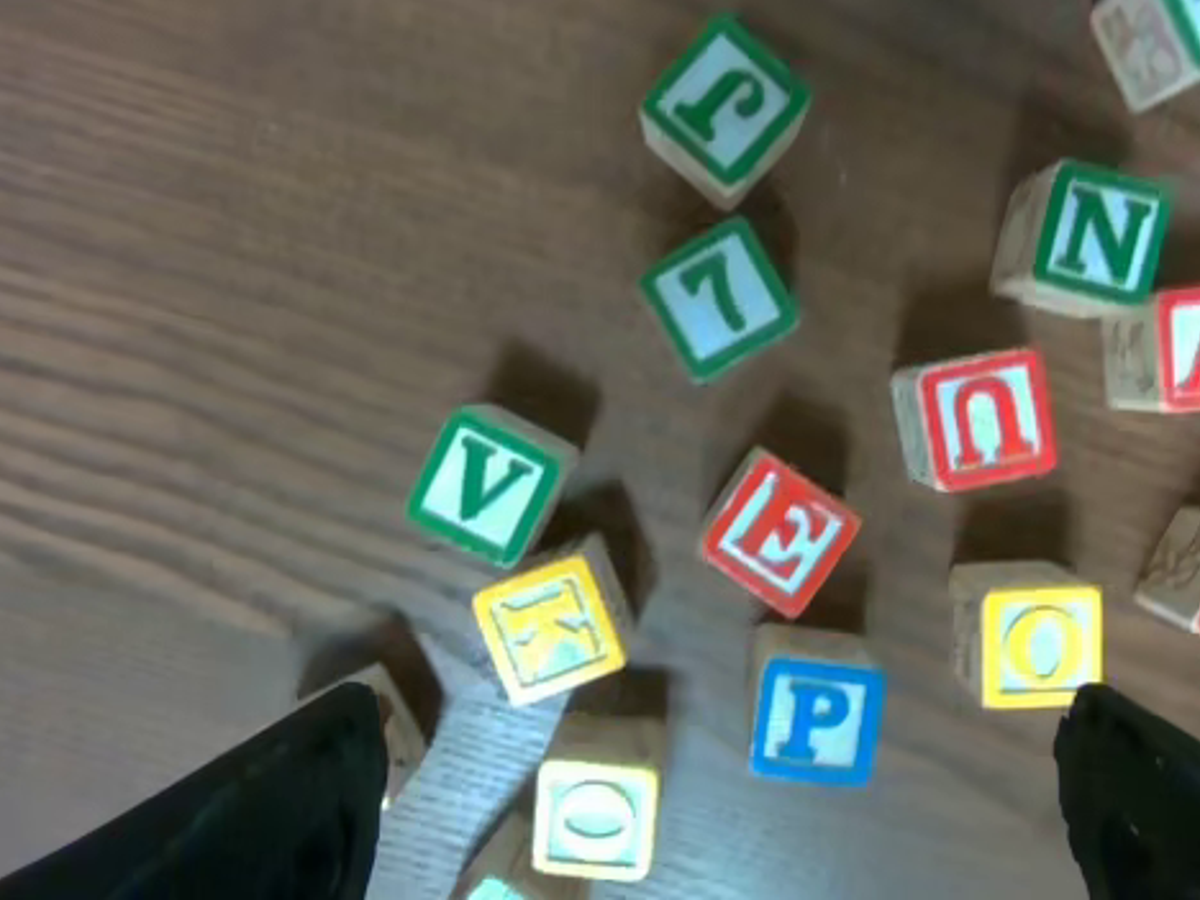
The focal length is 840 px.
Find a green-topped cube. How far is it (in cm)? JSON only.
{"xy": [726, 103], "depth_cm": 19.4}
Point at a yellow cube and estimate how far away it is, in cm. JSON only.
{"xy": [550, 614], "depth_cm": 20.3}
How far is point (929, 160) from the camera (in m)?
0.225
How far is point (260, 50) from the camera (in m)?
0.222
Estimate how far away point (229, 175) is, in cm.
22.4
